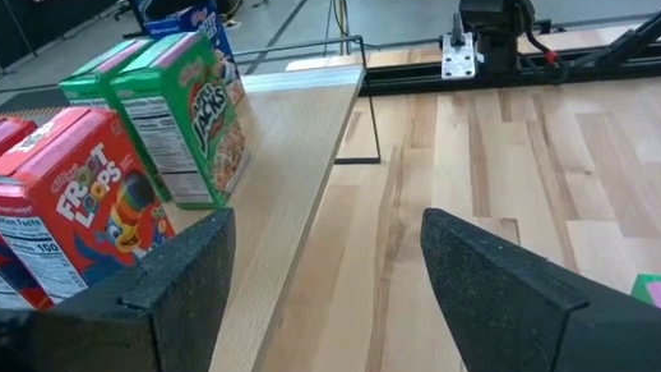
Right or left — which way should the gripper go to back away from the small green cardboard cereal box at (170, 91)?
right
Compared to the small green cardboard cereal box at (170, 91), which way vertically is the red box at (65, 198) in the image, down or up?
down
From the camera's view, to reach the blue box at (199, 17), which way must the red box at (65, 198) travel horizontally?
right
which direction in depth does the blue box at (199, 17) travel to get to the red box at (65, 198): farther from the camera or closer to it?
closer
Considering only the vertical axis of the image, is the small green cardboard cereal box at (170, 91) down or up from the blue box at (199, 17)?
down
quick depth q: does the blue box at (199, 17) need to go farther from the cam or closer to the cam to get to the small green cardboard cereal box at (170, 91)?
closer
